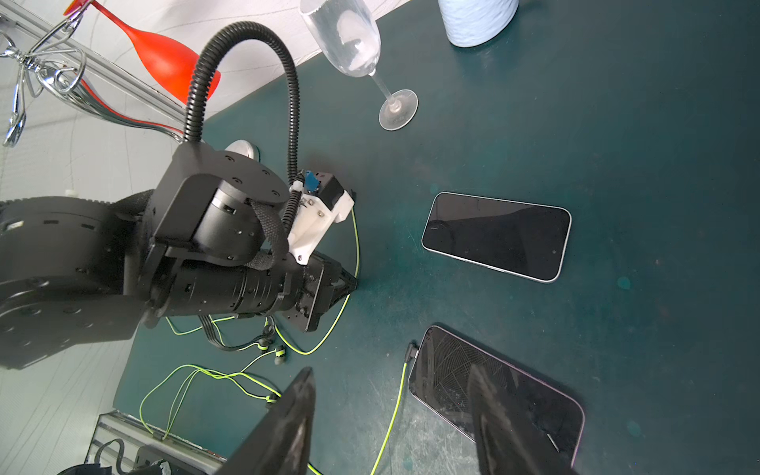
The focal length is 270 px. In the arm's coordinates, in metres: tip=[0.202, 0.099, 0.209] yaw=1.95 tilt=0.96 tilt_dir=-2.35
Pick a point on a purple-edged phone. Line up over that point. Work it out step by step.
Purple-edged phone: at (447, 355)
Spot straight below the gripper: (489, 364)
Error right in the image ≈ -0.039 m
Error up in the image ≈ 0.007 m
Image right, in the arm's axes = (cos(yaw), sin(yaw)) = (cos(1.95), sin(1.95)) = (-0.370, 0.929)
Image up, in the arm's axes = (-sin(yaw), cos(yaw)) = (-0.929, -0.370)
Move = error right × image right + error up × image up = -0.039 × (-0.370, 0.929) + 0.007 × (-0.929, -0.370) = (0.008, -0.039) m
Target = tip + move = (0.202, 0.099) + (0.008, -0.039) = (0.210, 0.060) m
Distance to move = √(0.008² + (-0.039)²) = 0.040 m
Already lined up (within 0.02 m)? 0.040 ≥ 0.02, so no
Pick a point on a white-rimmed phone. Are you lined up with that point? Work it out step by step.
White-rimmed phone: at (502, 234)
Spot straight below the gripper: (489, 364)
Error right in the image ≈ 0.030 m
Error up in the image ≈ 0.118 m
Image right, in the arm's axes = (cos(yaw), sin(yaw)) = (cos(1.95), sin(1.95)) = (-0.370, 0.929)
Image up, in the arm's axes = (-sin(yaw), cos(yaw)) = (-0.929, -0.370)
Move = error right × image right + error up × image up = 0.030 × (-0.370, 0.929) + 0.118 × (-0.929, -0.370) = (-0.121, -0.016) m
Target = tip + move = (0.202, 0.099) + (-0.121, -0.016) = (0.081, 0.083) m
Distance to move = √((-0.121)² + (-0.016)²) = 0.122 m
Lined up (within 0.02 m)? 0.122 ≥ 0.02, so no
